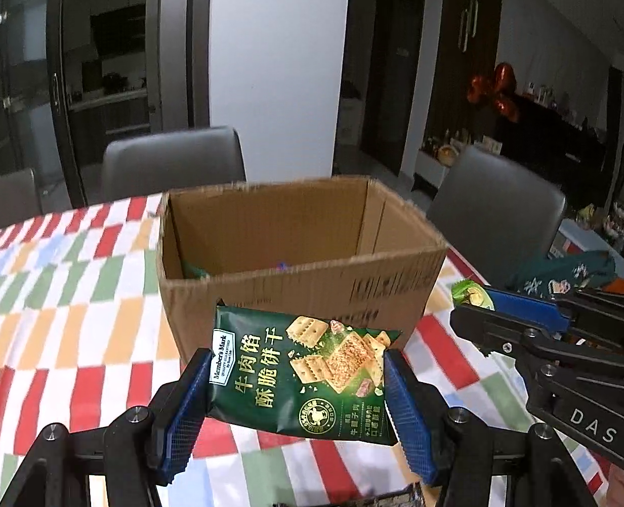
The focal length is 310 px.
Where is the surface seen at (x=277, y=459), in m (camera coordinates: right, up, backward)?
(-0.028, -0.179, -0.228)

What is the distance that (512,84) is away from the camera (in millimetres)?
2081

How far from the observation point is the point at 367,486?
0.211 metres

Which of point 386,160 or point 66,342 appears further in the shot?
point 386,160

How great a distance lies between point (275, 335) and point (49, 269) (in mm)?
514

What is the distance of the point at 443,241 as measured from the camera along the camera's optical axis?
25.7 centimetres

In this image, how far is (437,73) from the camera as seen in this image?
2.083m

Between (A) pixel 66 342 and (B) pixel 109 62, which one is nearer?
(A) pixel 66 342

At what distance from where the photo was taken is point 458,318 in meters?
0.144

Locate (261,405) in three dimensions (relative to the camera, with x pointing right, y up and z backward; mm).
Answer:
(-18, -54, -101)

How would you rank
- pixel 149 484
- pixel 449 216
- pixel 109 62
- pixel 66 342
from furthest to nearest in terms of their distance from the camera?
pixel 109 62
pixel 449 216
pixel 66 342
pixel 149 484

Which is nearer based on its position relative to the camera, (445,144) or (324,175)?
(324,175)

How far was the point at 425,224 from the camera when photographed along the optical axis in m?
0.281

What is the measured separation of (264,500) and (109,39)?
3885 millimetres

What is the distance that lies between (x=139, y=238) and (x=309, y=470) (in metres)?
0.451

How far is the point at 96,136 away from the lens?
2.582 meters

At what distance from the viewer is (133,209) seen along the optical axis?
564 millimetres

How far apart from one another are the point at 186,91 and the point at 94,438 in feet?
4.798

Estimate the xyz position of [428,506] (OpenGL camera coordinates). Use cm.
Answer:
(10.7, -21.8, -19.1)

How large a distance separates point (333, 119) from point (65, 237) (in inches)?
49.70

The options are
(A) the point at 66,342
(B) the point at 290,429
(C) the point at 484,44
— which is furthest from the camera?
(C) the point at 484,44

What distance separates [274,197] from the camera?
0.329 meters

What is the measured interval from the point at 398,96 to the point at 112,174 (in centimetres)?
279.2
